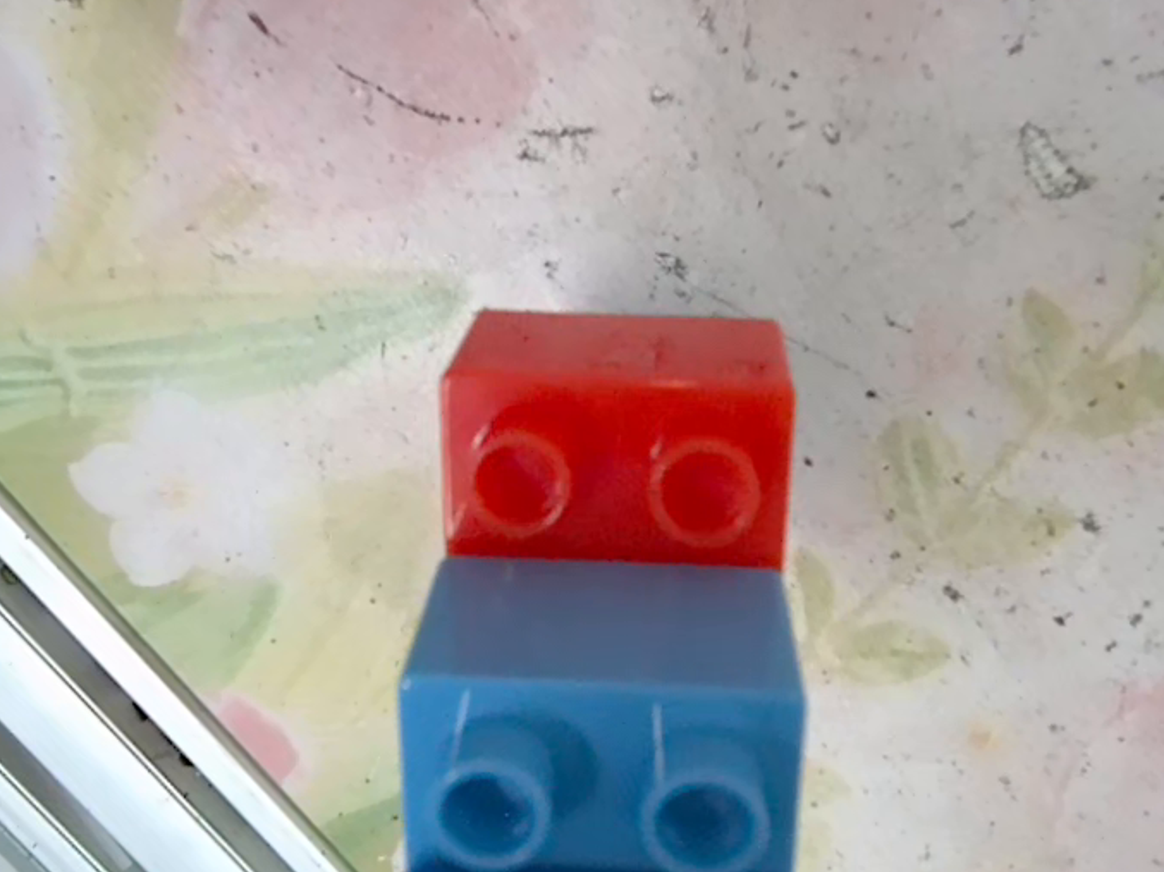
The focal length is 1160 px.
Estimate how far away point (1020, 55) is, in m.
0.197
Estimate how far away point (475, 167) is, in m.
0.213
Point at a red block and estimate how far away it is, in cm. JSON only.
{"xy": [614, 423], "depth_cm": 10.4}
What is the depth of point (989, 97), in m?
0.200
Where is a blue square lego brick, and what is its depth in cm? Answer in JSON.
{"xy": [604, 690], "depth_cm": 8.9}
